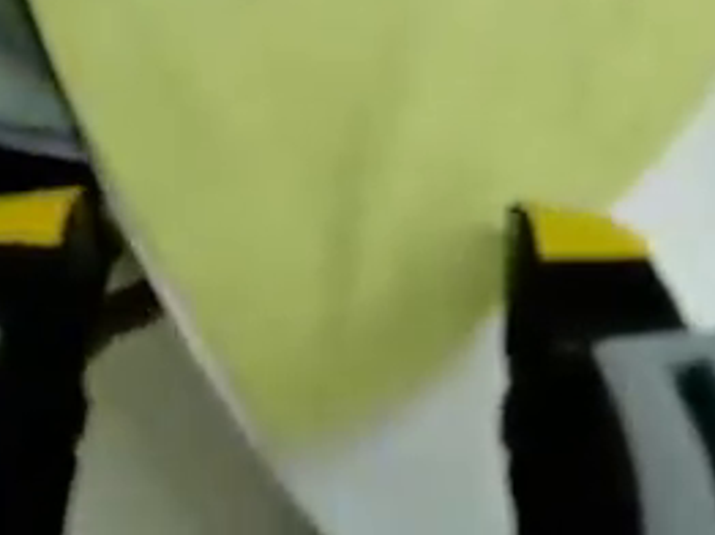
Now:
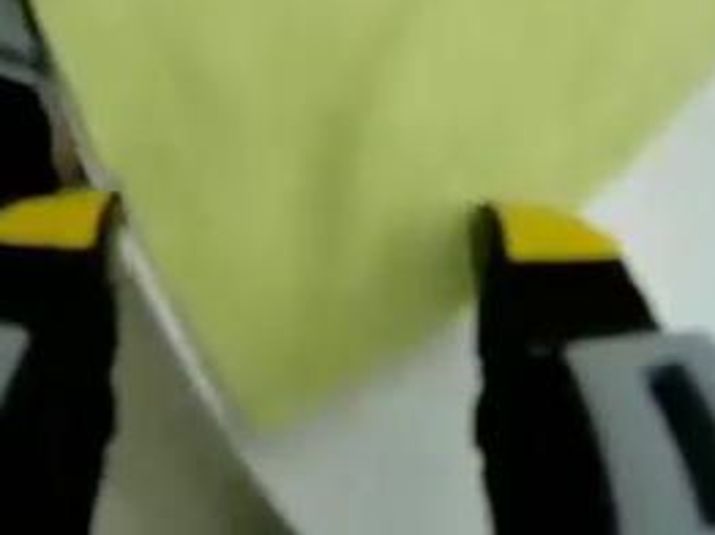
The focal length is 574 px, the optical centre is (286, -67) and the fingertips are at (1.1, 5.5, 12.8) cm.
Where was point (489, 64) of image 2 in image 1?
[493, 92]
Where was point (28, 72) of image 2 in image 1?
[67, 145]
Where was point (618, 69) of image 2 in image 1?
[624, 84]
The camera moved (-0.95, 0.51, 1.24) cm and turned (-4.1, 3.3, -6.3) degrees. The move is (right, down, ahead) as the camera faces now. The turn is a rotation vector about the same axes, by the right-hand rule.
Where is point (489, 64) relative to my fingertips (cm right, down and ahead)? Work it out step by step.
Match in image 1: (493, 92)
Lens distortion: significant, but it mostly cancels in the depth
Corrected for the turn = (493, 92) rotated by (4.1, -3.3, 6.3) degrees = (437, 65)
Disparity in x = 437 - 489 = -52 px
Pixels from centre = 437 - 286 = 151 px
Depth = (focal length × move right - pixels from centre × move ahead) / disparity = (574 × (-0.95) - 151 × 1.24) / (-52) = (-545.3 - 187.24) / (-52) = -732.54 / (-52) = 14.1 cm
Right of the camera ≈ 5.3 cm
Down from the camera ≈ 3.4 cm
From the fingertips = (right, down, depth) - fingertips = (5.3, 3.4, 14.1) - (1.1, 5.5, 12.8) = (4.2, -2.1, 1.3) cm
Between the fingers? no
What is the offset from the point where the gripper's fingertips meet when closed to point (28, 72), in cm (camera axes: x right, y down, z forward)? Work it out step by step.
Match in image 1: (67, 145)
Lens distortion: too large to triangulate
Estimated depth ≈ 14.9 cm
Right of the camera ≈ -7.4 cm
Down from the camera ≈ 4.0 cm
From the fingertips = (right, down, depth) - fingertips = (-7.4, 4.0, 14.9) - (1.1, 5.5, 12.8) = (-8.5, -1.5, 2.1) cm
Between the fingers? no
